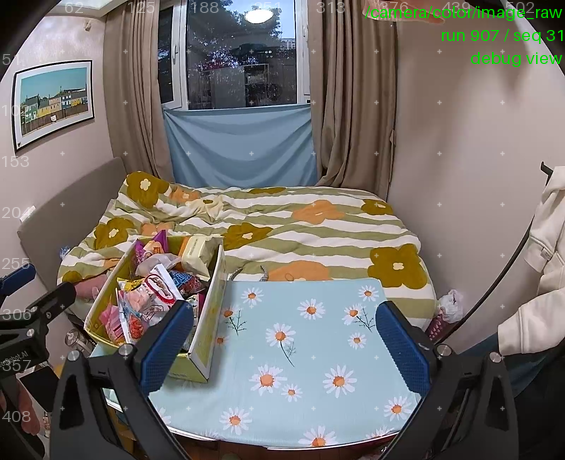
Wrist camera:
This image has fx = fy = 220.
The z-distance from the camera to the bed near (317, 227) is 106.2 centimetres.
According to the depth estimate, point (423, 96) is 82.8 centimetres from the camera.
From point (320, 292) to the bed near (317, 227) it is 58.9 centimetres.
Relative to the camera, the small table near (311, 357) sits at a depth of 37.6 centimetres.
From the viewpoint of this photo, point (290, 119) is 142.5 centimetres away.
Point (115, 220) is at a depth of 101.6 centimetres.
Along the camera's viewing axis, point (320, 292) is 51.4 centimetres out.
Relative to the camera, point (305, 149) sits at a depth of 156.0 centimetres.
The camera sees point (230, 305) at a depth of 48.3 centimetres.
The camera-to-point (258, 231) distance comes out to 104.6 centimetres.
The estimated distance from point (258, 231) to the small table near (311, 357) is 74.3 centimetres.
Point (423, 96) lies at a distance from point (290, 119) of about 95.7 centimetres.
